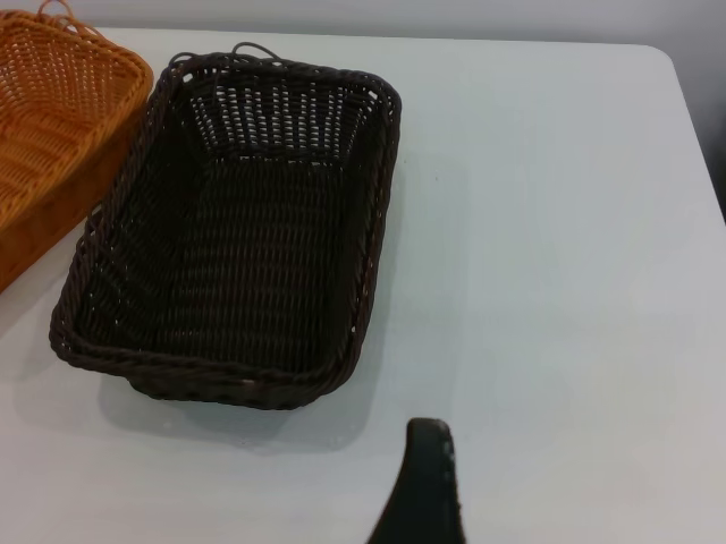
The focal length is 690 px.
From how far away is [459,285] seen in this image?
575 millimetres

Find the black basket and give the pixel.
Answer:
(237, 237)

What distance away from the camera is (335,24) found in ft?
2.59

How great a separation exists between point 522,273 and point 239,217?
24.9 cm

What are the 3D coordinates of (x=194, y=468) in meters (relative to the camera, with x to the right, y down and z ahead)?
(-0.114, 0.134, 0.487)

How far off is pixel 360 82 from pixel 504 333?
239 mm

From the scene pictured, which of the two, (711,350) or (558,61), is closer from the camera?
(711,350)

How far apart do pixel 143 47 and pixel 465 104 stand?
1.166 feet

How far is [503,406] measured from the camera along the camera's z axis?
0.51 meters

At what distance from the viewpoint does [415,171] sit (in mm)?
649

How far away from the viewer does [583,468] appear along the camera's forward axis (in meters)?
0.48

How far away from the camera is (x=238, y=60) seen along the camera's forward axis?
0.59m

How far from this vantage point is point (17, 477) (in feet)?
1.59

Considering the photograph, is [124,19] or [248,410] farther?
[124,19]

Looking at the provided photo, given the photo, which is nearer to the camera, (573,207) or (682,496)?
(682,496)

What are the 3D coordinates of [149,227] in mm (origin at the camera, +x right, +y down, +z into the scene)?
(-164, -40, 548)

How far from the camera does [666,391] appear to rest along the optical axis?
51.9cm

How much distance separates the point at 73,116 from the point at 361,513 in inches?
18.67
